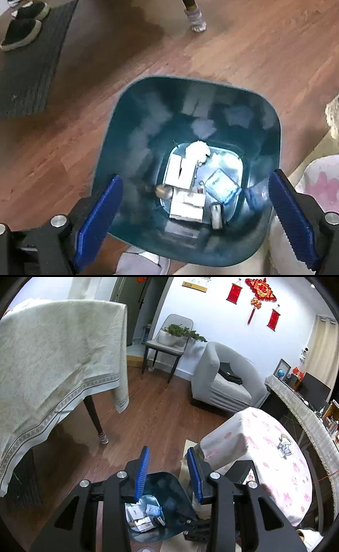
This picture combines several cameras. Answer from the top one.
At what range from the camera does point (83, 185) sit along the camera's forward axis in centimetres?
59.9

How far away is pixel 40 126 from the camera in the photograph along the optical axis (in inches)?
27.14

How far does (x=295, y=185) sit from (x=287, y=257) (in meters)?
0.368

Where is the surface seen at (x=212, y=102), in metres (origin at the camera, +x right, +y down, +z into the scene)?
(0.064, -0.053, 0.340)

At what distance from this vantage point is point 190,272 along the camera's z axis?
477 millimetres

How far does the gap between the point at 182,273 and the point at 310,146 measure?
1.447 feet

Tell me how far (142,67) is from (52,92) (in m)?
0.339

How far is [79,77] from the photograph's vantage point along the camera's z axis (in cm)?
71.1

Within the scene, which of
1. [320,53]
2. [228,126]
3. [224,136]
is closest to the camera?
[228,126]

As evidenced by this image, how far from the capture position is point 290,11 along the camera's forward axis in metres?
0.619

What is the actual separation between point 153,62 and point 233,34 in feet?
0.859

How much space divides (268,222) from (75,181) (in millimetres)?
532

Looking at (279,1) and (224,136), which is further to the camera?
(279,1)

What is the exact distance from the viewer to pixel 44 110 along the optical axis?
705 millimetres

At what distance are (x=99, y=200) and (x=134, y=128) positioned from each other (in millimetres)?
286

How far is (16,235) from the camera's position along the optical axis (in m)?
0.073

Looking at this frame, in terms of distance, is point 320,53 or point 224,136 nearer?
point 224,136

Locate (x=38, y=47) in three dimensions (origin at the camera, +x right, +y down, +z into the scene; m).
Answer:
(-0.574, -0.363, 0.815)

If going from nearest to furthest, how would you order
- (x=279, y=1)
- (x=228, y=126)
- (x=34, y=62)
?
(x=228, y=126)
(x=279, y=1)
(x=34, y=62)

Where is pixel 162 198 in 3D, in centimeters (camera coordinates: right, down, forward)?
(-2.0, 14.3, 52.4)

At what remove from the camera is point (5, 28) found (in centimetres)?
96.4

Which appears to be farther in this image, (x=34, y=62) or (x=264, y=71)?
(x=34, y=62)

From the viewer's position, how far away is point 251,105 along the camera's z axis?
299 millimetres
